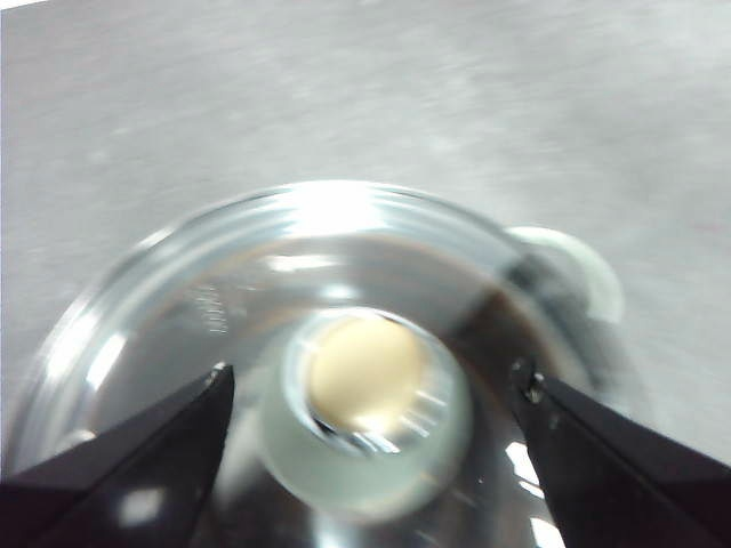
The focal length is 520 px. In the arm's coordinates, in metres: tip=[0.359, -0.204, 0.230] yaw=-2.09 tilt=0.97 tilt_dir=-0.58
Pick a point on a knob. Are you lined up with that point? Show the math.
Knob: pixel (366, 411)
Going straight down, the gripper lands at: (367, 408)
Offset right in the image ≈ 0.000 m
Offset up in the image ≈ -0.001 m
Image right, in the arm's axes = (cos(yaw), sin(yaw)) = (cos(-2.09), sin(-2.09)) = (-0.496, -0.868)
Image up, in the arm's axes = (-sin(yaw), cos(yaw)) = (0.868, -0.496)
Move = offset right × image right + offset up × image up = 0.000 × (-0.496, -0.868) + (-0.001) × (0.868, -0.496) = (-0.001, 0.000) m
Target = tip + move = (0.359, -0.204) + (-0.001, 0.000) = (0.358, -0.204) m
Length of the move = √((-0.001)² + 0.000²) = 0.001 m
Lined up (within 0.02 m)? 0.001 < 0.02, so yes
